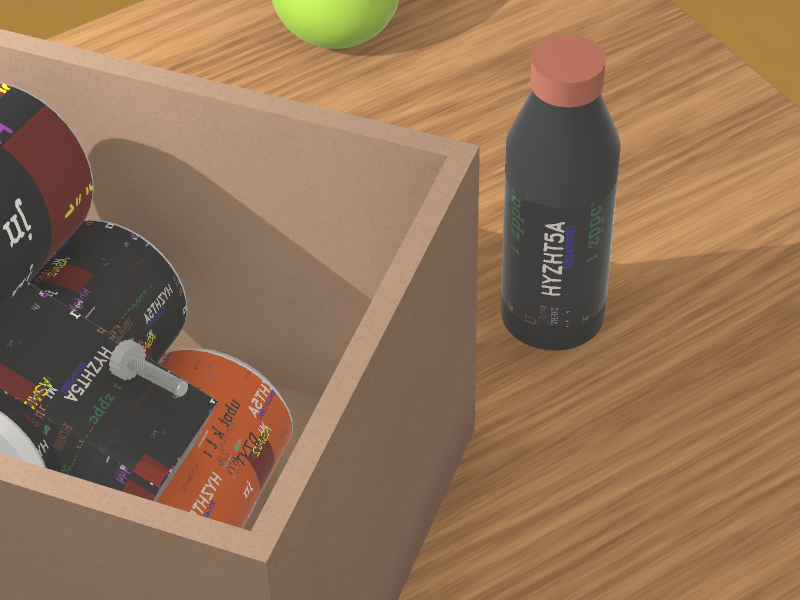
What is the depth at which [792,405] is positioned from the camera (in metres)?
0.839

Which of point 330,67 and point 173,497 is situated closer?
point 173,497

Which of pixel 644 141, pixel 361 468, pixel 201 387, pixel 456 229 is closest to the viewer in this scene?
pixel 361 468

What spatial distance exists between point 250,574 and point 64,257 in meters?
0.211

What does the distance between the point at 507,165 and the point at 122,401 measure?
204 millimetres

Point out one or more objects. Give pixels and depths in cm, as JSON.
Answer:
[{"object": "bottle", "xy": [559, 199], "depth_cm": 79.2}]

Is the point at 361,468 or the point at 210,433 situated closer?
the point at 361,468

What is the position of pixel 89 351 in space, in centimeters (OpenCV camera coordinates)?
(-11.6, 1.9, 70.7)

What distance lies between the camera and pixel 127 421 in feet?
2.285

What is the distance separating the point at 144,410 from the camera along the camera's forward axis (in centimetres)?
70.2

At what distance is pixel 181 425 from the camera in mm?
704

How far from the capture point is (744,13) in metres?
2.159

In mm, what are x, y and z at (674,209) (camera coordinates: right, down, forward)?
(134, -44, 923)

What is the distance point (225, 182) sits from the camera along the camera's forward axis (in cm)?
76.1

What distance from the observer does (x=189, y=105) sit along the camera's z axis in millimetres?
736

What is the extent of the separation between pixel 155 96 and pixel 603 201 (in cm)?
19.6

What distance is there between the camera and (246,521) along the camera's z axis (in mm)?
767

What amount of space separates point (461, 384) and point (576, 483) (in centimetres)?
7.2
